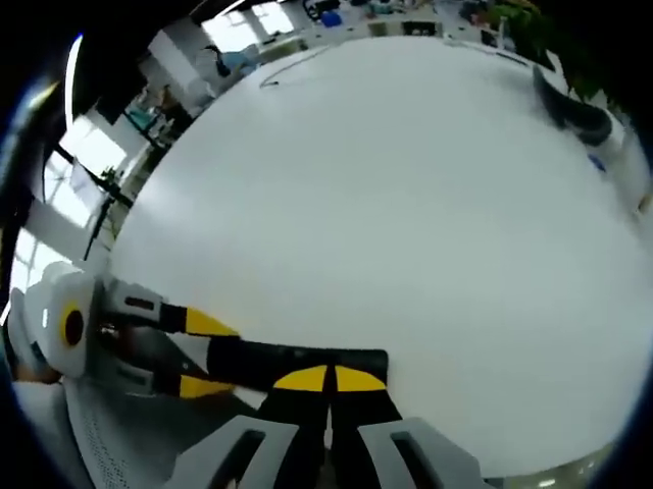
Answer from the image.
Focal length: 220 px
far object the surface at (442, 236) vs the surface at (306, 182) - the surface at (306, 182)
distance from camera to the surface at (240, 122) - 14.8 in
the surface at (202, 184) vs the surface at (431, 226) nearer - the surface at (431, 226)
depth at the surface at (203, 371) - 6.5 in
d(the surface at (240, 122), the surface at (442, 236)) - 18.3 in
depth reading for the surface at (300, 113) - 11.6 in
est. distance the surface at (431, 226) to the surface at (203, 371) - 9.5 in
